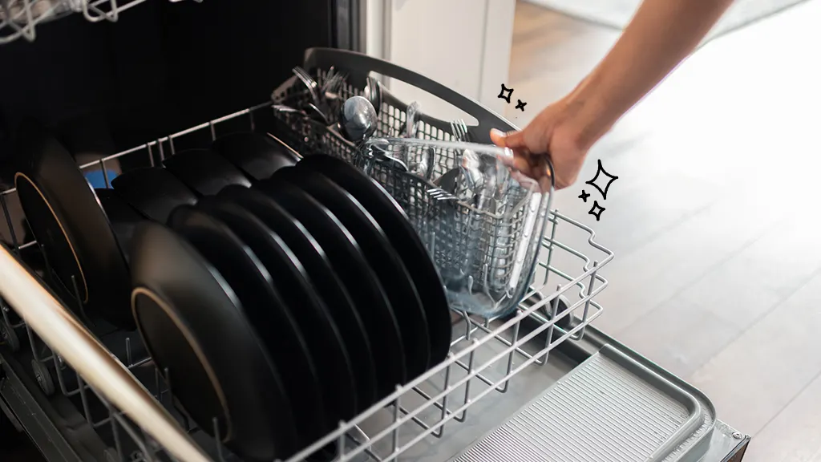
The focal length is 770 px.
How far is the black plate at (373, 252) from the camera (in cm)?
67.6
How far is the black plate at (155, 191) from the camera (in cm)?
83.6
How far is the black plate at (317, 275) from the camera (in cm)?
64.6
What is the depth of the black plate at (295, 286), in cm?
61.1
